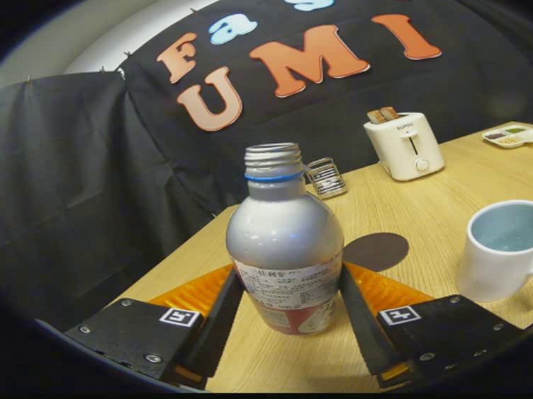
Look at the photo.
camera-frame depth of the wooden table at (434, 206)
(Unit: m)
About 0.295 meters
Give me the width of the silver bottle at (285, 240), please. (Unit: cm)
About 5.8 centimeters
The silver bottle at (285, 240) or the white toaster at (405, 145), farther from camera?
The white toaster
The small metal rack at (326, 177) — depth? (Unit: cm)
About 51.8 centimeters
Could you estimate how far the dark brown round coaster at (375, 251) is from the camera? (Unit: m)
About 0.265 meters
